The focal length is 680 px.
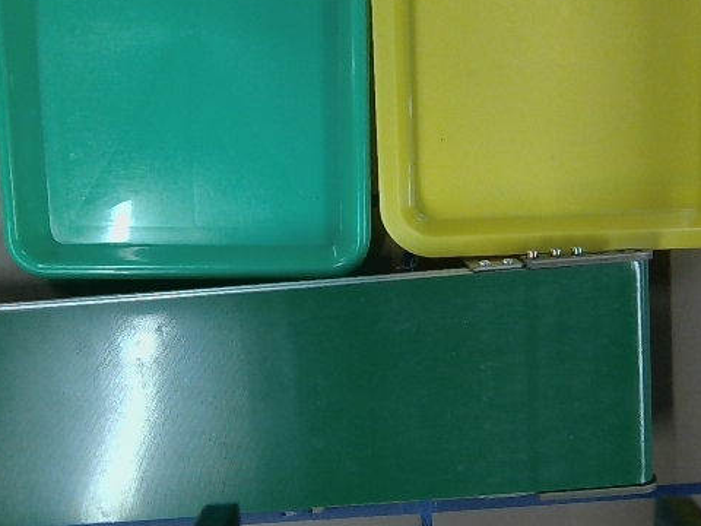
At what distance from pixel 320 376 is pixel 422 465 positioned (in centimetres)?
9.0

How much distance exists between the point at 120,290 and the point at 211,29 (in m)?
0.197

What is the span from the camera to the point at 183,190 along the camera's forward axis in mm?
497

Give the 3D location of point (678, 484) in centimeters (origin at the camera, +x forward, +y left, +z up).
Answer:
(51.0, -25.4, -17.2)

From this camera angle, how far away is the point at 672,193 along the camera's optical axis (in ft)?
1.562

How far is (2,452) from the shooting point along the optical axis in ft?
1.525

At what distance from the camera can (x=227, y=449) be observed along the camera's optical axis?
1.484 ft

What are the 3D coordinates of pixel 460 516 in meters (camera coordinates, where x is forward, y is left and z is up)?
(0.524, -0.086, -0.198)

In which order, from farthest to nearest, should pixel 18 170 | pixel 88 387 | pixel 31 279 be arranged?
pixel 31 279 → pixel 18 170 → pixel 88 387

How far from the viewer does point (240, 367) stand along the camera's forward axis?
1.453 ft

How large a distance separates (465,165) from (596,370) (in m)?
0.167

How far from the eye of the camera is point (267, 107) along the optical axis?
1.589ft

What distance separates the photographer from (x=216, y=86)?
48.4cm

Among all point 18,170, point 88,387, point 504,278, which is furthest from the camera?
point 18,170

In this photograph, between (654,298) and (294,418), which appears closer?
(294,418)

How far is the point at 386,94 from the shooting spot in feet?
1.476

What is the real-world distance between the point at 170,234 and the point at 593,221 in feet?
1.001

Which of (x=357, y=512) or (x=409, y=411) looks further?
(x=357, y=512)

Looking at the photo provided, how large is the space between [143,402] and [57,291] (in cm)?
12.5

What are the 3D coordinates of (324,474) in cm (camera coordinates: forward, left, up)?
(44.9, 1.7, -13.9)

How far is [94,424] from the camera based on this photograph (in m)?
0.456

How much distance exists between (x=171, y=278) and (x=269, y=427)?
12.6 cm

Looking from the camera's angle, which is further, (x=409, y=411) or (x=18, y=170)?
(x=18, y=170)
